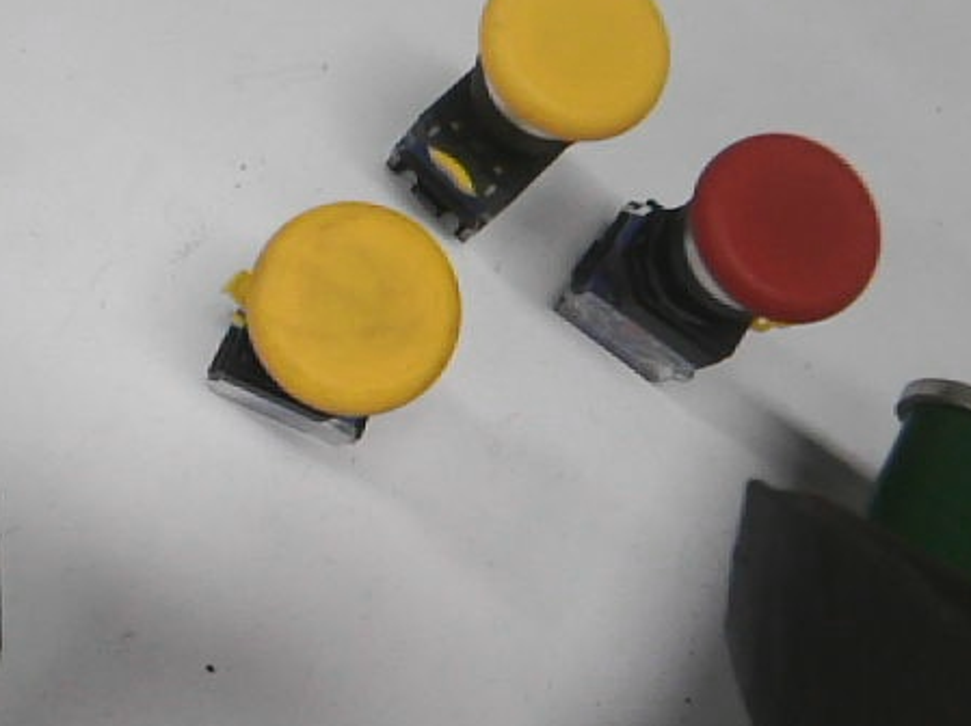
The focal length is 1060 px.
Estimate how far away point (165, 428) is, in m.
0.245
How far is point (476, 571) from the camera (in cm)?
25.4
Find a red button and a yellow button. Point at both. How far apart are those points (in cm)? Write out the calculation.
Red button: at (783, 214), depth: about 20.4 cm
Yellow button: at (572, 37), depth: about 20.3 cm
Difference in the image plane: about 5.3 cm
Depth difference = 20.4 - 20.3 = 0.1 cm
Straight-line distance = sqrt(difference in the image plane^2 + depth difference^2) = sqrt(5.3^2 + 0.1^2) = 5.3 cm
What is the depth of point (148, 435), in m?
0.244
